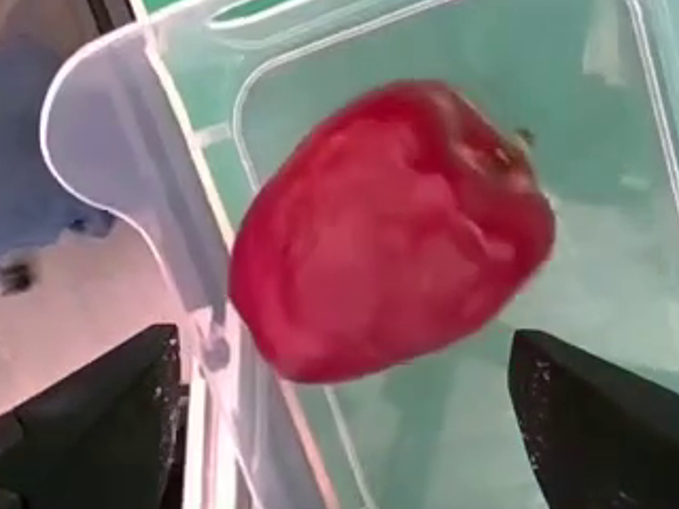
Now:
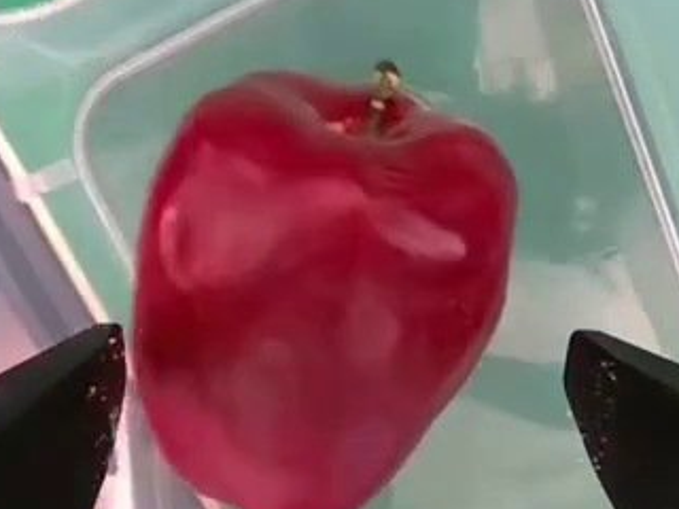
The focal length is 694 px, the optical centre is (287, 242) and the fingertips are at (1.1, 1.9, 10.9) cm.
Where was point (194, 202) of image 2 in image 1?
[320, 179]
